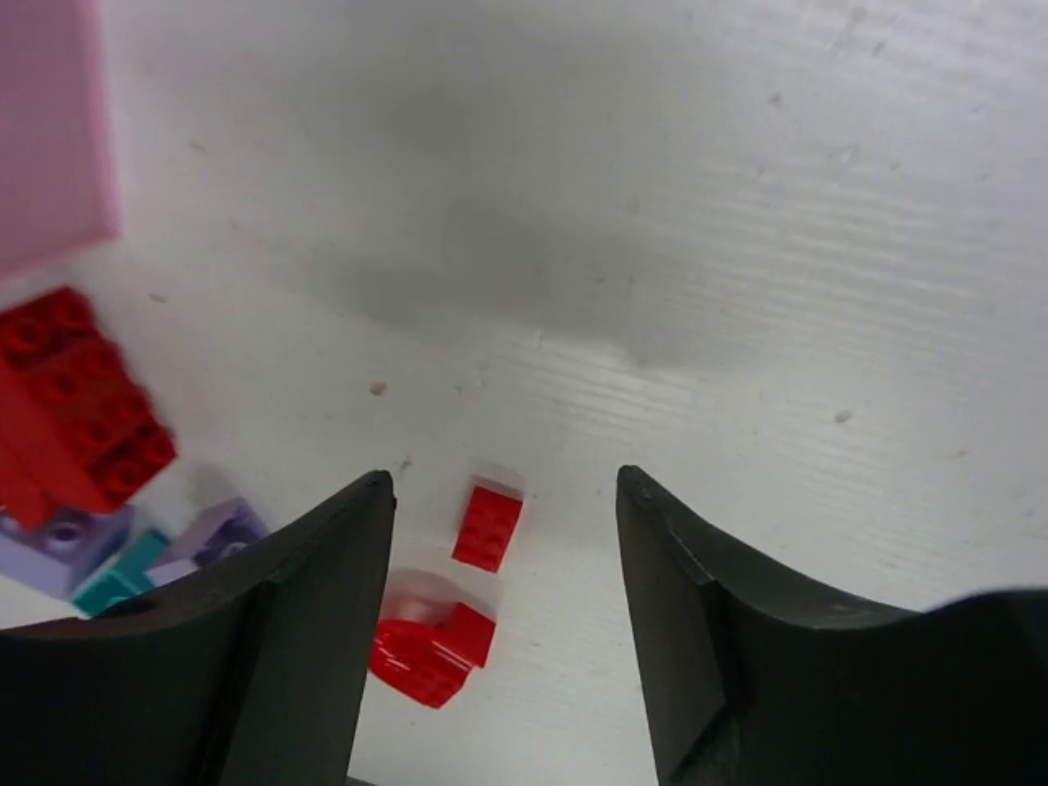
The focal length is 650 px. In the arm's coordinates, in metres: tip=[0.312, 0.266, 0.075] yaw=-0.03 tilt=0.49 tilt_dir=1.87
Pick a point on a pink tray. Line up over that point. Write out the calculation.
Pink tray: at (56, 172)
Going straight down, the gripper lands at: (534, 408)
Gap right in the picture ≈ -0.114 m
Gap up in the picture ≈ 0.068 m
Picture right, in the arm's axes = (cos(yaw), sin(yaw)) = (cos(-0.03), sin(-0.03)) = (1.000, -0.030)
Picture up, in the arm's axes = (-sin(yaw), cos(yaw)) = (0.030, 1.000)
Move = gap right × picture right + gap up × picture up = -0.114 × (1.000, -0.030) + 0.068 × (0.030, 1.000) = (-0.112, 0.071) m
New position = tip + move = (0.312, 0.266) + (-0.112, 0.071) = (0.200, 0.337) m
Length of the move = √((-0.112)² + 0.071²) = 0.133 m
Lined up to begin with (within 0.02 m)? 0.133 ≥ 0.02, so no
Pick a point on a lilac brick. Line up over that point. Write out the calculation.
Lilac brick: at (53, 557)
Going straight down, the gripper lands at: (534, 408)
Gap right in the picture ≈ -0.155 m
Gap up in the picture ≈ -0.050 m
Picture right, in the arm's axes = (cos(yaw), sin(yaw)) = (cos(-0.03), sin(-0.03)) = (1.000, -0.030)
Picture up, in the arm's axes = (-sin(yaw), cos(yaw)) = (0.030, 1.000)
Move = gap right × picture right + gap up × picture up = -0.155 × (1.000, -0.030) + (-0.050) × (0.030, 1.000) = (-0.157, -0.045) m
New position = tip + move = (0.312, 0.266) + (-0.157, -0.045) = (0.155, 0.221) m
Length of the move = √((-0.157)² + (-0.045)²) = 0.163 m
Lined up to begin with (within 0.02 m)? 0.163 ≥ 0.02, so no
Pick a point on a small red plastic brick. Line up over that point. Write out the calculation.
Small red plastic brick: at (493, 511)
Going straight down, the gripper lands at: (534, 408)
Gap right in the picture ≈ -0.013 m
Gap up in the picture ≈ -0.035 m
Picture right, in the arm's axes = (cos(yaw), sin(yaw)) = (cos(-0.03), sin(-0.03)) = (1.000, -0.030)
Picture up, in the arm's axes = (-sin(yaw), cos(yaw)) = (0.030, 1.000)
Move = gap right × picture right + gap up × picture up = -0.013 × (1.000, -0.030) + (-0.035) × (0.030, 1.000) = (-0.014, -0.035) m
New position = tip + move = (0.312, 0.266) + (-0.014, -0.035) = (0.298, 0.231) m
Length of the move = √((-0.014)² + (-0.035)²) = 0.038 m
Lined up to begin with (within 0.02 m)? 0.038 ≥ 0.02, so no
